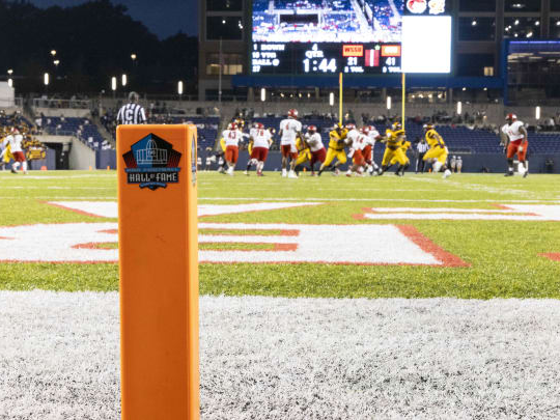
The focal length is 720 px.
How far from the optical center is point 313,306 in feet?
10.9

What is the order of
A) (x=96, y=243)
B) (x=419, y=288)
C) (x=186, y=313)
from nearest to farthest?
(x=186, y=313) → (x=419, y=288) → (x=96, y=243)

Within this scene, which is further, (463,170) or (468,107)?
(468,107)

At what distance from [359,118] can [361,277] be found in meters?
45.9

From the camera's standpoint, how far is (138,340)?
1.49 metres

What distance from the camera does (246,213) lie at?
866 centimetres

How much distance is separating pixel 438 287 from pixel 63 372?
2211 mm

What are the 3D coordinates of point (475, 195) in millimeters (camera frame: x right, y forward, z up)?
(3470, 12803, 258)

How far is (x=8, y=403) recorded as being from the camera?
79.6 inches

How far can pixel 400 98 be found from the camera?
51214 mm

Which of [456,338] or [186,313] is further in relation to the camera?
[456,338]

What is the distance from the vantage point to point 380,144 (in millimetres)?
39357

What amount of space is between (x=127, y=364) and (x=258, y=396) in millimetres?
682

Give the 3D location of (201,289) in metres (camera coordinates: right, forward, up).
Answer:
(-0.41, 3.72, -0.42)

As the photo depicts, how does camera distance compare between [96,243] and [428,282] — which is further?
[96,243]

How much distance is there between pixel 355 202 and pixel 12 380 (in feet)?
28.3

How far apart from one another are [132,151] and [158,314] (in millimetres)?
338

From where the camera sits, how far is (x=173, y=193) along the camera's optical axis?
4.73ft

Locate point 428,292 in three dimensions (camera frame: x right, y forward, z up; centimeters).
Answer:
(77, 373, -43)

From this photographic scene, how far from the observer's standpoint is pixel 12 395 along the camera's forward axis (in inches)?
82.1

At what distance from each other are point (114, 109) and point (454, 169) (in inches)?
945

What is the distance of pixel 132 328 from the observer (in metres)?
1.48

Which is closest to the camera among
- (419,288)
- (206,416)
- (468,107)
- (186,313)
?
(186,313)
